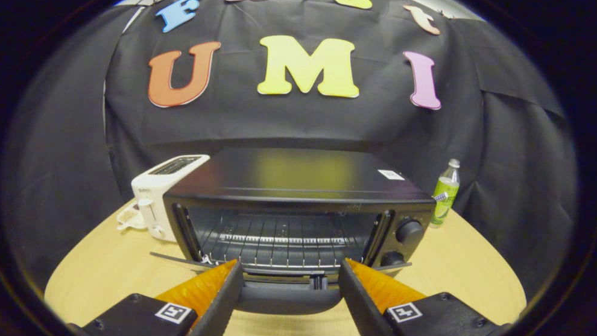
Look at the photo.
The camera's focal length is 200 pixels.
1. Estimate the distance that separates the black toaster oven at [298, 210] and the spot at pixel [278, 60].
Roughly 57.8 cm.
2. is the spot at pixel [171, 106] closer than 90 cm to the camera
Yes.
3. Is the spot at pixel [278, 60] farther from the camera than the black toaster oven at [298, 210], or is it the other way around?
The spot at pixel [278, 60].
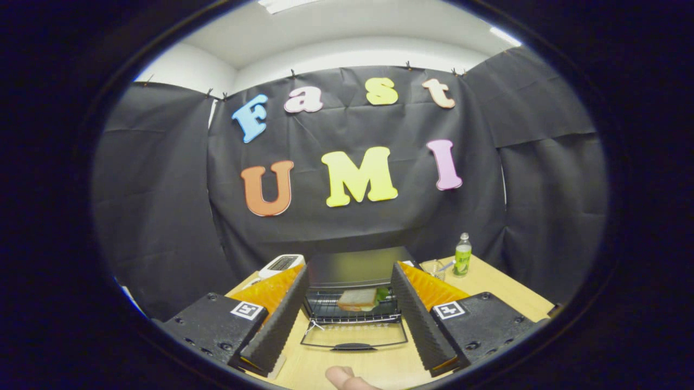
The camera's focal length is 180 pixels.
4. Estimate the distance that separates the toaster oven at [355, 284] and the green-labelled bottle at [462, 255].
Roughly 37.5 cm.
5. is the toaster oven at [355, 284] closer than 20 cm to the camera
No.
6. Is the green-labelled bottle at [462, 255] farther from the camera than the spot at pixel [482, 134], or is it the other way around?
The spot at pixel [482, 134].
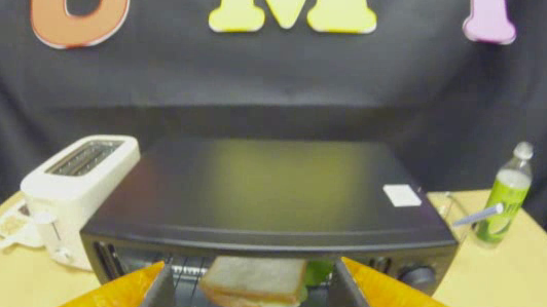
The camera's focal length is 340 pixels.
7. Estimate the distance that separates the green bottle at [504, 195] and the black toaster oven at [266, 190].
Roughly 34.7 cm.
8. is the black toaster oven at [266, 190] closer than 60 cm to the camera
Yes.
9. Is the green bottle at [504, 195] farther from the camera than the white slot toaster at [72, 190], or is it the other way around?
The green bottle.
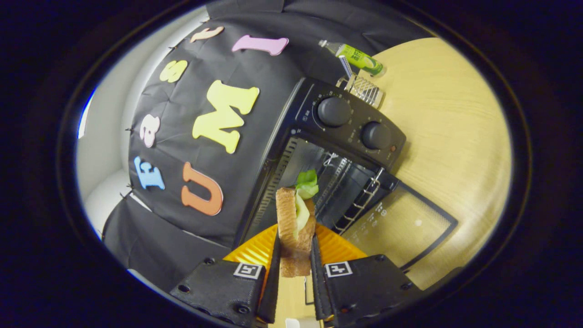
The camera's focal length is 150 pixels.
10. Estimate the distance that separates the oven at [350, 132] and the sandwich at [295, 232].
Roughly 11.1 cm.
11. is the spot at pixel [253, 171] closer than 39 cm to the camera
No.
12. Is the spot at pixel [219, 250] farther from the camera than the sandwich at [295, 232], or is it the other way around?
The spot at pixel [219, 250].
